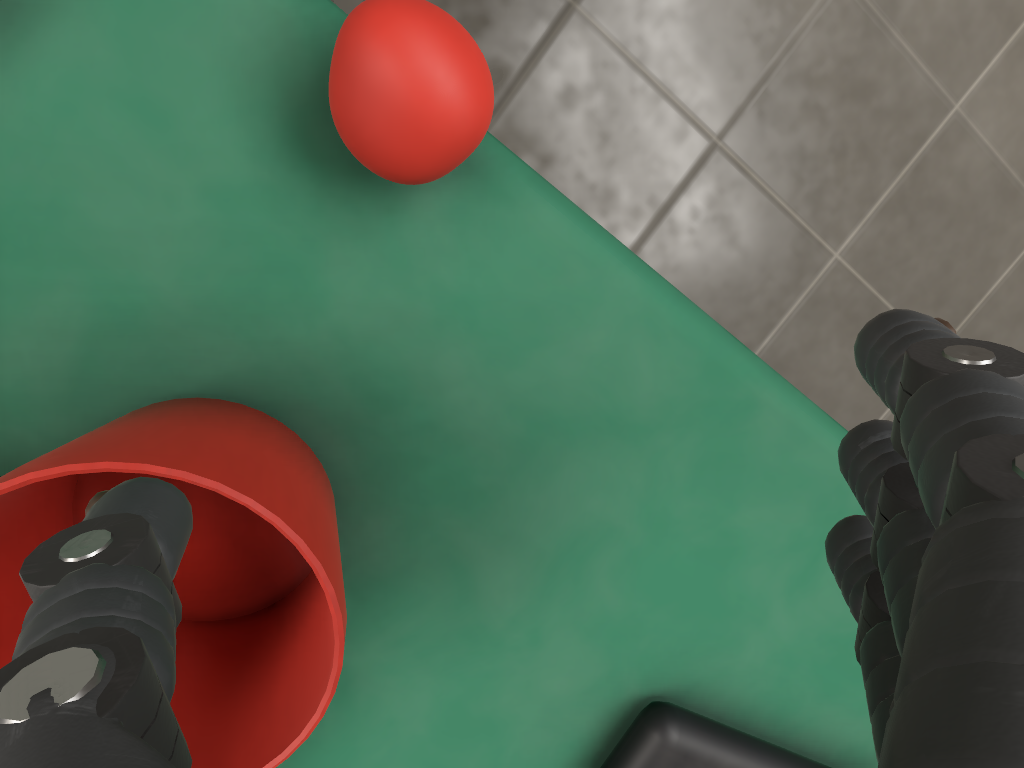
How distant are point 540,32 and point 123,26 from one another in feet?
2.794

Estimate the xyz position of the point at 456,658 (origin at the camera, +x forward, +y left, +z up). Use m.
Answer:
(0.283, 0.024, -0.120)

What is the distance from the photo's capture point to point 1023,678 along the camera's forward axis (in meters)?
0.046

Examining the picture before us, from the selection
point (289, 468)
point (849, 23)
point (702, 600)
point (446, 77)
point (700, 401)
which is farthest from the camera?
point (849, 23)

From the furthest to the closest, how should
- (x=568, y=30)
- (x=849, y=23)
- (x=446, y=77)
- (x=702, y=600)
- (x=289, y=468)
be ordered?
1. (x=849, y=23)
2. (x=568, y=30)
3. (x=702, y=600)
4. (x=289, y=468)
5. (x=446, y=77)

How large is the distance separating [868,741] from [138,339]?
1.300ft

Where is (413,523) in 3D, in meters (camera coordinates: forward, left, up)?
(0.261, 0.040, -0.056)

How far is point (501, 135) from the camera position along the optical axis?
0.964 metres

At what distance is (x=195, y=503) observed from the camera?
0.239 metres

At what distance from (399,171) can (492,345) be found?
0.076 meters

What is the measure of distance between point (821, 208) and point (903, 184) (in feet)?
0.500

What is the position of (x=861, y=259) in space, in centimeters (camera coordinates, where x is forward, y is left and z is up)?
(112.7, -60.6, 21.6)

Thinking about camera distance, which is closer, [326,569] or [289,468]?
[326,569]

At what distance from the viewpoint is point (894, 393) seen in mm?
106

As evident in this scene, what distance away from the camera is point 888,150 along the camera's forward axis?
3.536 feet

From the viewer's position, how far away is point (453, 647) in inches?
11.08

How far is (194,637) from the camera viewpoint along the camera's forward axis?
245mm

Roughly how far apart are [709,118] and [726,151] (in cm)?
5.9

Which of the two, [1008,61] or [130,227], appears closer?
[130,227]

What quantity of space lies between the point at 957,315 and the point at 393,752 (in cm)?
128.7

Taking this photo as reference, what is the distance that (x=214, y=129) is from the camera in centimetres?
20.9

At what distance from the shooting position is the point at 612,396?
260 mm

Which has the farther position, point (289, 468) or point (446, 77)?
point (289, 468)
